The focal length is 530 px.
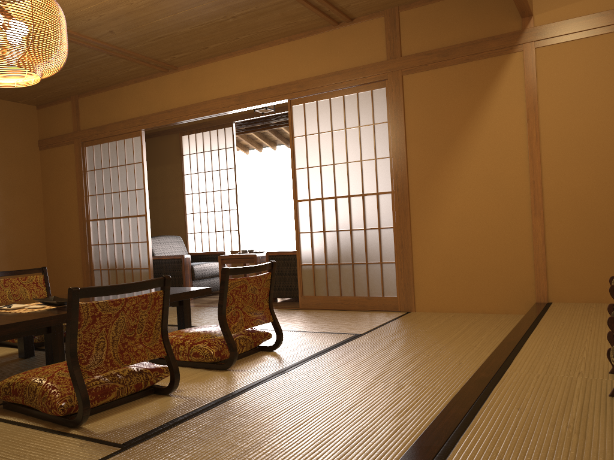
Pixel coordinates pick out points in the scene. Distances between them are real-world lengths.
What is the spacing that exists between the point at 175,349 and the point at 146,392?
0.52 meters

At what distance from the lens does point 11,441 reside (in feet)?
6.39

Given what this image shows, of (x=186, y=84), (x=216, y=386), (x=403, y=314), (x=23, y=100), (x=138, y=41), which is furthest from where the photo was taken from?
(x=23, y=100)

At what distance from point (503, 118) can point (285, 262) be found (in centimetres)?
248

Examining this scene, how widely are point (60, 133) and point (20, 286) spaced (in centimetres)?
291

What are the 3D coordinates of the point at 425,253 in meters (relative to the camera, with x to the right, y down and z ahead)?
(0.96, 0.11, 4.31)

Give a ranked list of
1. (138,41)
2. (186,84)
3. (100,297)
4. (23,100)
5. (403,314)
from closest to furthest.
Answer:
(100,297), (403,314), (138,41), (186,84), (23,100)

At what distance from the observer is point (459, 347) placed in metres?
3.01

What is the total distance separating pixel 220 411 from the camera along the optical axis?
214 cm

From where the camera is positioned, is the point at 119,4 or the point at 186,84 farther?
the point at 186,84

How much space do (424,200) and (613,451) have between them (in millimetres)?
3054

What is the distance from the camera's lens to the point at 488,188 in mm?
4042

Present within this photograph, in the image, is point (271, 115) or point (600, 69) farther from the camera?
point (271, 115)

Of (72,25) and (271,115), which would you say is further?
(271,115)

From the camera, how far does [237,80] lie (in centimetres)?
516

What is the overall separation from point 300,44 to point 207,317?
8.53ft

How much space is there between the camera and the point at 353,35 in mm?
4540

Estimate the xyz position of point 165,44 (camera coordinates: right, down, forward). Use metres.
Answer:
(-1.29, -1.80, 4.86)

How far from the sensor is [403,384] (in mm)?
2375

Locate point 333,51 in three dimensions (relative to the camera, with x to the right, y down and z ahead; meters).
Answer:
(0.23, -1.65, 4.64)

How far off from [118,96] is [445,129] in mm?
3761

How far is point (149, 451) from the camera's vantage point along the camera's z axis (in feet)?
5.83

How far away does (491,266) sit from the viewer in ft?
13.3
